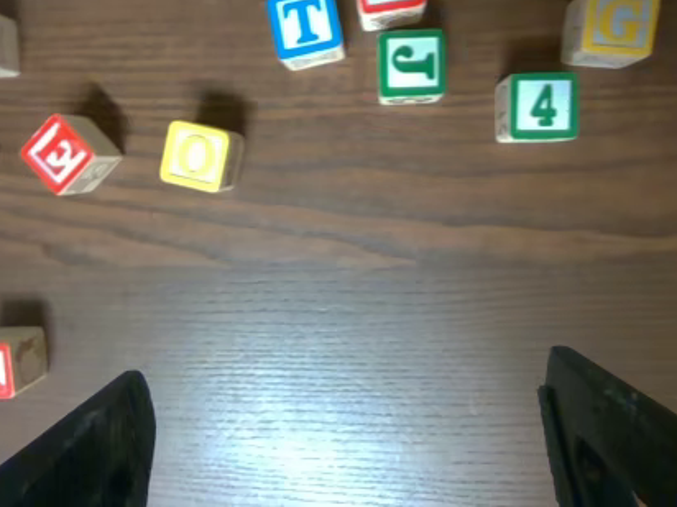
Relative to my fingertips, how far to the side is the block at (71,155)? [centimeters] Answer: 12.9 cm to the left.
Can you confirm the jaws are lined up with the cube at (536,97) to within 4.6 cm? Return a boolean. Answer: False
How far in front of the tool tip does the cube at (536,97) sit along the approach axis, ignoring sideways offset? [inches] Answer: ~6.6 in.
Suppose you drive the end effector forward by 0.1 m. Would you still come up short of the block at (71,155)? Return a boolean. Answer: True
